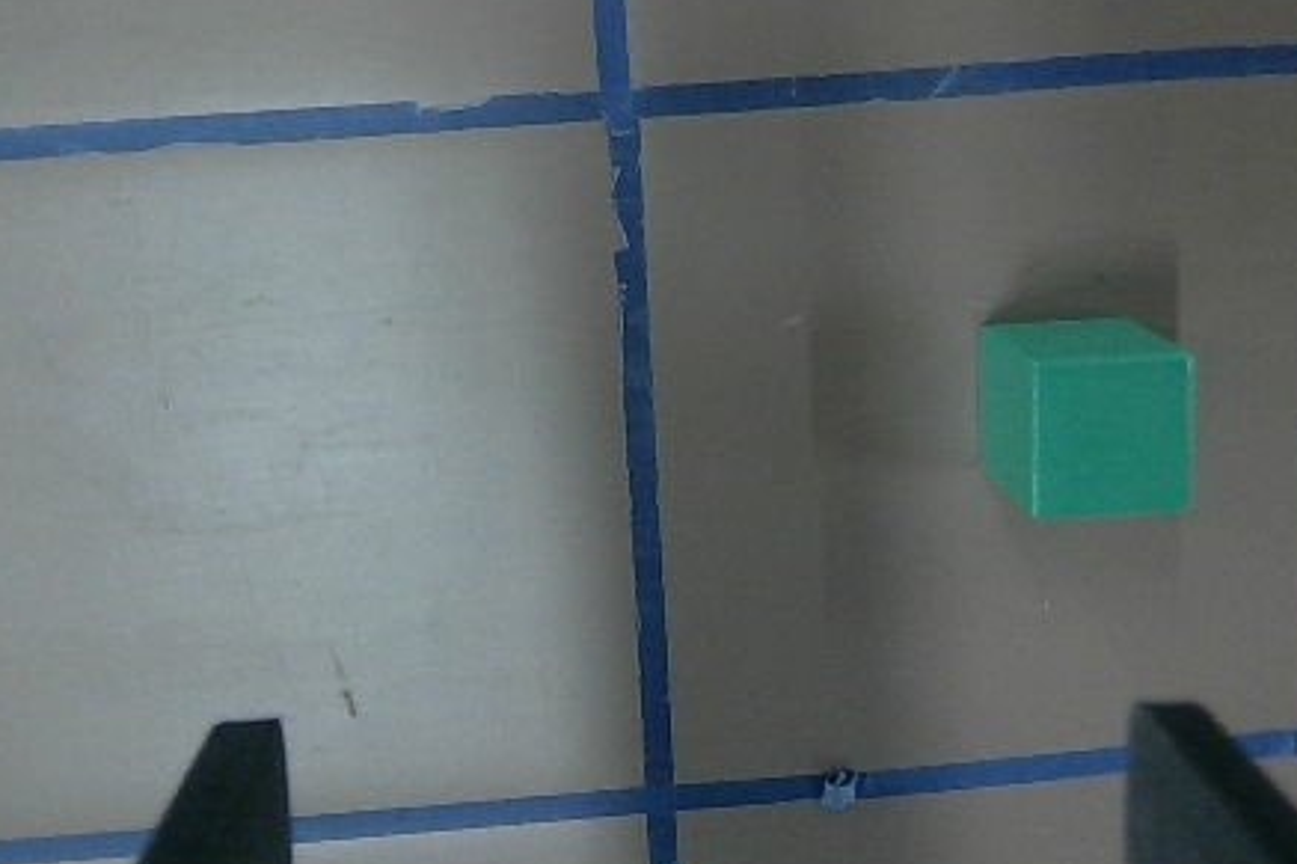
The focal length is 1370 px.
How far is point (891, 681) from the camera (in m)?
0.468
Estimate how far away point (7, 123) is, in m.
0.423
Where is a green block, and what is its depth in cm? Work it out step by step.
Pixel: (1084, 417)
Opposite edges: (977, 420), (1194, 420)
Apparent span = 1194 - 977 = 217 px
Physical span ≈ 6.5 cm
Depth = focal length * physical span / apparent span = 1370 * 6.5 / 217 = 41.0 cm
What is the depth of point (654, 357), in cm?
44.5
